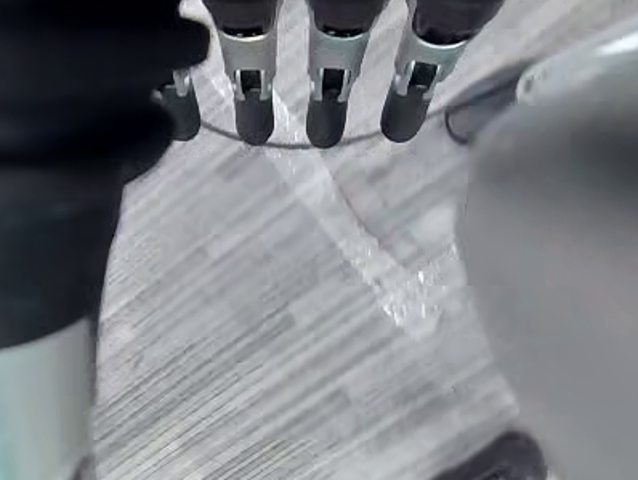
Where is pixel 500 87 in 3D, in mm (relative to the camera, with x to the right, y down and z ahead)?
(193, -164, 551)

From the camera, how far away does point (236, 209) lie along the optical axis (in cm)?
59.3

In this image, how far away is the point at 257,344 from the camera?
1.986 ft

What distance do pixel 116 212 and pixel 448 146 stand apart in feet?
1.77

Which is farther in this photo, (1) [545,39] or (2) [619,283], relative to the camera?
(1) [545,39]

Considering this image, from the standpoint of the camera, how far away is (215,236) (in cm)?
59.9

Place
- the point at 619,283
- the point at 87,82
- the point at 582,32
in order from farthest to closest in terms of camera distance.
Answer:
the point at 582,32 → the point at 619,283 → the point at 87,82

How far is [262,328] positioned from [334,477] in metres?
0.20

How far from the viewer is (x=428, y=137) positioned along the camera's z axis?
566mm

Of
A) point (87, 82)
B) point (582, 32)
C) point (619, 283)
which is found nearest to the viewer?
point (87, 82)

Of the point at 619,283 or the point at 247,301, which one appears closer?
the point at 619,283

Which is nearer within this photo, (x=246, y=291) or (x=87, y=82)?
(x=87, y=82)

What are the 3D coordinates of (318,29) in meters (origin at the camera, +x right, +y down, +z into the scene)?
(0.000, -0.055, 0.127)

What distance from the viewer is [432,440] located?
1.956ft

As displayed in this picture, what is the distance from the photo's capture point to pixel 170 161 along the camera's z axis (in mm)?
594

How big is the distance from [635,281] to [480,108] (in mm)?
425

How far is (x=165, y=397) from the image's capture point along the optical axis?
624mm

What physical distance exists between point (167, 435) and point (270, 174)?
0.37 metres

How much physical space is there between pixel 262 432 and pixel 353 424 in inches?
4.54

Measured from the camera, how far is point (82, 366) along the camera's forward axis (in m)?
0.07

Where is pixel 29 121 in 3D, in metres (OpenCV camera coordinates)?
(-0.029, -0.012, 0.046)

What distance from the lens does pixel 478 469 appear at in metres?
0.59

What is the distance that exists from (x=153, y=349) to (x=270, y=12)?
584 mm
